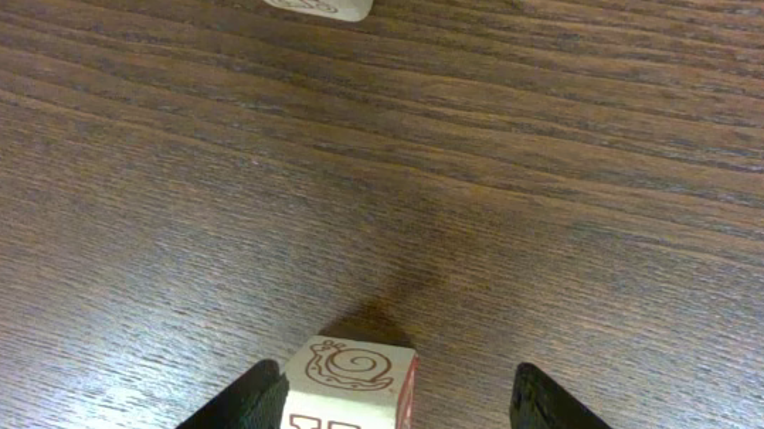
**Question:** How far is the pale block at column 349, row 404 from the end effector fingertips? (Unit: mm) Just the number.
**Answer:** 15

